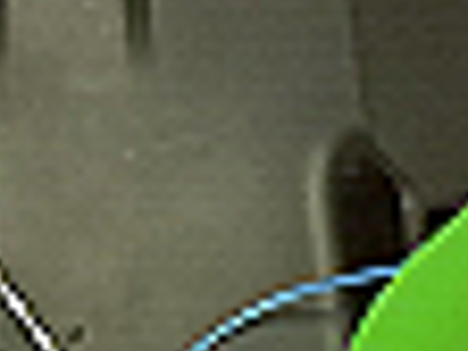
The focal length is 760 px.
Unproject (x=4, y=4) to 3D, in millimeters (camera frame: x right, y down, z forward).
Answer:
(-133, -99, 446)

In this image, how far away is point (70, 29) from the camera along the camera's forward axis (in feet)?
1.47

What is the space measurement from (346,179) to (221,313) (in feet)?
0.41

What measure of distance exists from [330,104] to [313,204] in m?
0.07

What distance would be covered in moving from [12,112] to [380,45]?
0.30 meters

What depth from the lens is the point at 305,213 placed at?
1.491 ft

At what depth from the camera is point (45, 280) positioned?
15.58 inches

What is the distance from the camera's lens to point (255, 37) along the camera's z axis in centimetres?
49.3

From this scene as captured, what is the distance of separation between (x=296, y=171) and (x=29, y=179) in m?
0.16

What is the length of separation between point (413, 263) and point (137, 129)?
0.30m

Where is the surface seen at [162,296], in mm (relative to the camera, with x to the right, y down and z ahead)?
(-38, 66, 404)

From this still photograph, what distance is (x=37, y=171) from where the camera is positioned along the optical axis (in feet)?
1.36

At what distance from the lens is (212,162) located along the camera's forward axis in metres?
0.45

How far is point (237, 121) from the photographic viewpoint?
46.3 cm

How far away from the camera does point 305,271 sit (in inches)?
17.26

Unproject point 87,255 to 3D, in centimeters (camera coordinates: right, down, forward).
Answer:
(-7.8, 4.3, 40.3)

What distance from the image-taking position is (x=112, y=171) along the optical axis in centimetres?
42.4

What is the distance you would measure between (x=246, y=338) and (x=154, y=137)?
0.414 ft
